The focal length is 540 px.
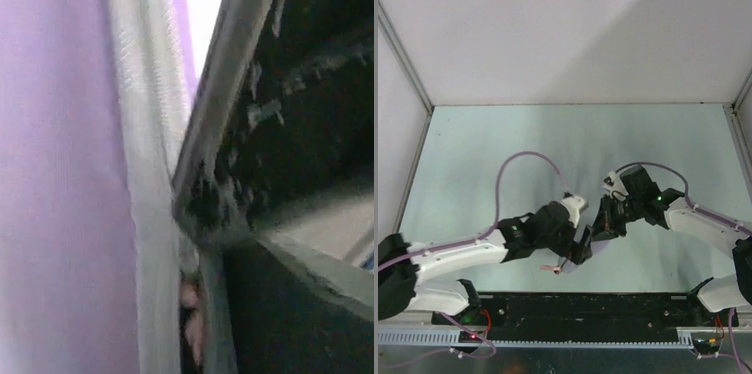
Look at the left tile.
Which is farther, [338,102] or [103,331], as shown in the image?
[103,331]

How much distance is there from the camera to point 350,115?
91 millimetres

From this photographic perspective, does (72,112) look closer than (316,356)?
No

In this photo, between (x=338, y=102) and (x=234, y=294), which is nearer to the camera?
(x=338, y=102)

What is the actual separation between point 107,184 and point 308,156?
1.71 inches

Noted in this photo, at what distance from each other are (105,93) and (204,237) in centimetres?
4.1

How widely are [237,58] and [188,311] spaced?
0.174 feet

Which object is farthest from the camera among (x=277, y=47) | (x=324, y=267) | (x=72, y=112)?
(x=72, y=112)

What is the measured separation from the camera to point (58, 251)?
4.90 inches

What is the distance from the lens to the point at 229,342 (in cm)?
12.0

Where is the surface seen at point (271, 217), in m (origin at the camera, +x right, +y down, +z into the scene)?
(0.014, 0.005, 0.103)

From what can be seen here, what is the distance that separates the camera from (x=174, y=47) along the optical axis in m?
0.14

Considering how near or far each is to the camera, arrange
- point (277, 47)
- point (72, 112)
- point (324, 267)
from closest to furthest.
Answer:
point (277, 47), point (324, 267), point (72, 112)

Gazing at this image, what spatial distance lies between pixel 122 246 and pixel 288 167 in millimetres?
38

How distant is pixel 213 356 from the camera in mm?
115

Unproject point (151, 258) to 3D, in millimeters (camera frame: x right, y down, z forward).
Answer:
(-8, 15, 113)

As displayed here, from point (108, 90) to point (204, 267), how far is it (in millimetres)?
45

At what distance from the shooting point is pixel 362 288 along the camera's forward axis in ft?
0.32

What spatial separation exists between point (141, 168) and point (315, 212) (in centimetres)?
3.7

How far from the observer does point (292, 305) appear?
0.349 ft

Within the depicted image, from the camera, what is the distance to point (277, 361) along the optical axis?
11.2 centimetres

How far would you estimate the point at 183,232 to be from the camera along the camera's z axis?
10.8 cm

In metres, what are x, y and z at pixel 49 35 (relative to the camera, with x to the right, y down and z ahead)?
(-0.036, -0.040, 0.137)
